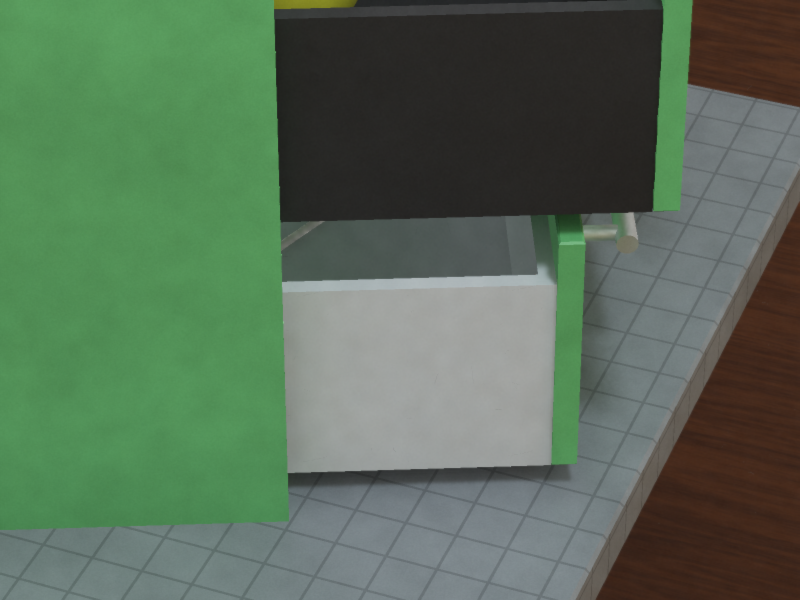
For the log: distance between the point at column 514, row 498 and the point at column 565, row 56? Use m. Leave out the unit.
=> 0.24
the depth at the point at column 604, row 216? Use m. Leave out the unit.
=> 1.74
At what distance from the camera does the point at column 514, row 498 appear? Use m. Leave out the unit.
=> 1.56
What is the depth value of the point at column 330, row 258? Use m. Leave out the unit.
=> 1.69
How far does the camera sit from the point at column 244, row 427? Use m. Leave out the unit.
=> 1.51
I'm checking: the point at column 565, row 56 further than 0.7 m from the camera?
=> Yes.
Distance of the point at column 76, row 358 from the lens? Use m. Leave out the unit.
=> 1.48
